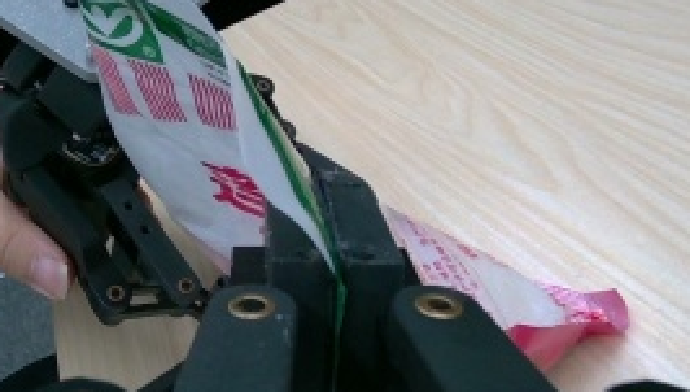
Question: Tell me the distance from the viewpoint to the point at (232, 289).
1) 0.13 metres 2) 0.04 metres 3) 0.07 metres
Answer: 3)

Question: Of the two, the point at (657, 328) and the point at (654, 37), which one is farther back?
1) the point at (657, 328) 2) the point at (654, 37)
Answer: 2)

Question: what is distance of the point at (553, 242) to the camera
1) 0.45 metres 2) 0.25 metres 3) 0.82 metres
Answer: 2)

Question: In this picture, how far from the camera is the point at (84, 224)?
1) 0.18 metres 2) 0.36 metres
Answer: 1)

Question: What's the z-distance of the point at (268, 63) from the camera?
1) 0.41 metres 2) 0.59 metres
Answer: 1)

Question: How far into the scene is the point at (610, 198), counting from the camera?
1) 0.18 metres 2) 0.26 metres
Answer: 2)

